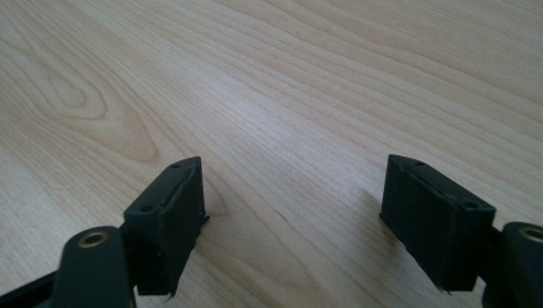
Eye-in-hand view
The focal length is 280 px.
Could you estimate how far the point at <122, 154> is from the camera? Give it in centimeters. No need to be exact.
roughly 12 centimeters

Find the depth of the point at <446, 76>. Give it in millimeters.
roughly 143 millimeters

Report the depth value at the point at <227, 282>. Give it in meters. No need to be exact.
roughly 0.10 meters

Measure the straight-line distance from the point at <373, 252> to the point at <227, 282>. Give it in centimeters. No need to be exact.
roughly 5 centimeters

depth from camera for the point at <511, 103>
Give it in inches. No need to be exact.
roughly 5 inches

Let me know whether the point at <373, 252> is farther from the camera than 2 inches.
yes

